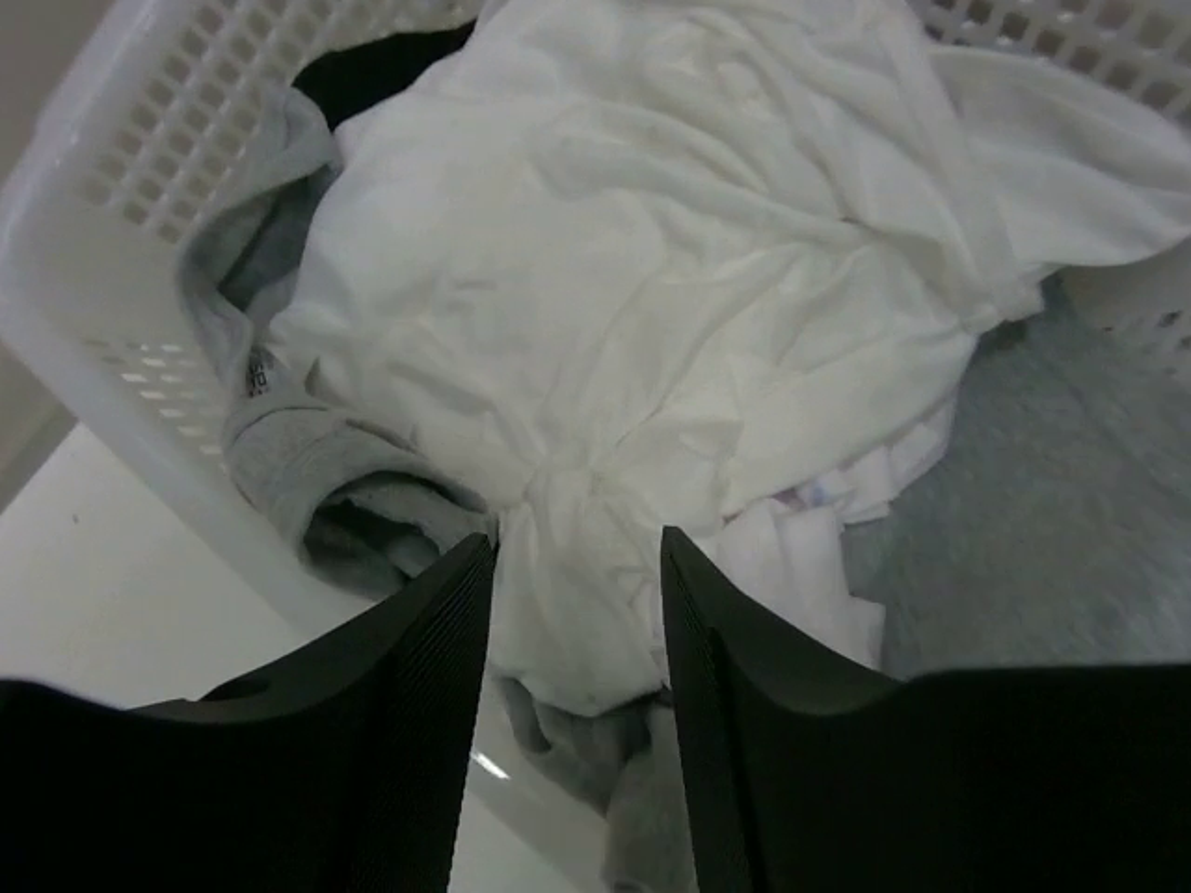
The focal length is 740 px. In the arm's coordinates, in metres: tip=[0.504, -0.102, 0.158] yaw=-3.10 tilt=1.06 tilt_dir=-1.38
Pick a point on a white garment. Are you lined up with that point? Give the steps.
White garment: at (659, 255)
Where the gripper would land if lowered straight down: (626, 554)
Error right in the picture ~ 0.010 m
Error up in the picture ~ 0.089 m
Picture right, in the arm's axes = (cos(yaw), sin(yaw)) = (cos(-3.10), sin(-3.10)) = (-0.999, -0.042)
Picture up, in the arm's axes = (-sin(yaw), cos(yaw)) = (0.042, -0.999)
Move = error right * picture right + error up * picture up = 0.010 * (-0.999, -0.042) + 0.089 * (0.042, -0.999) = (-0.006, -0.089) m
New position = tip + move = (0.504, -0.102) + (-0.006, -0.089) = (0.498, -0.191) m
Length of the move = sqrt((-0.006)**2 + (-0.089)**2) = 0.089 m
Lined up (within 0.02 m)? 0.089 >= 0.02, so no
